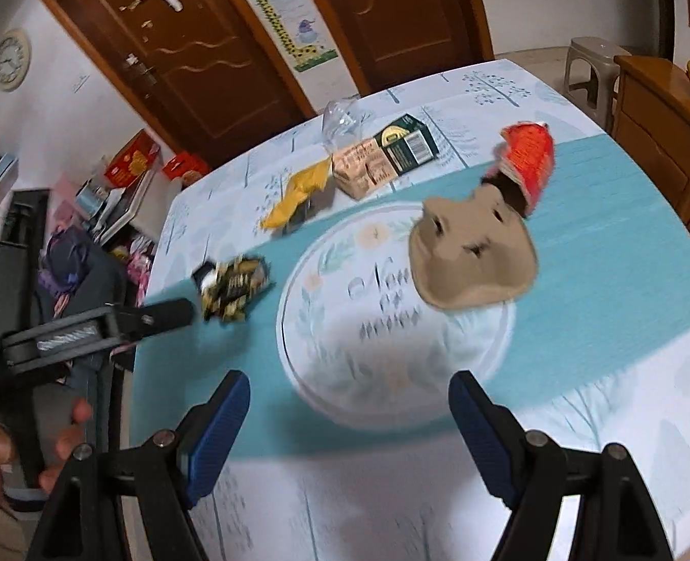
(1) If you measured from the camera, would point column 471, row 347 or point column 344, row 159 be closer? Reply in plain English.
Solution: That would be point column 471, row 347.
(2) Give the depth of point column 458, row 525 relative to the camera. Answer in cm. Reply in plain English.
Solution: Looks like 14.7 cm.
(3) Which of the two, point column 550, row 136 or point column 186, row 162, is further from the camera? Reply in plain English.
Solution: That would be point column 186, row 162.
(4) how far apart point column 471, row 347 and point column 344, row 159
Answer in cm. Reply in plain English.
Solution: It comes to 22.1 cm.
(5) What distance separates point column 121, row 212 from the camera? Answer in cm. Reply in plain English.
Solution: Its depth is about 142.1 cm.
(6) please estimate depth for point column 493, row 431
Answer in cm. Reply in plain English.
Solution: The camera is 7.2 cm from point column 493, row 431.
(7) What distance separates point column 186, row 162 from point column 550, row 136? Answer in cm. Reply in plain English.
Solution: It comes to 198.7 cm.
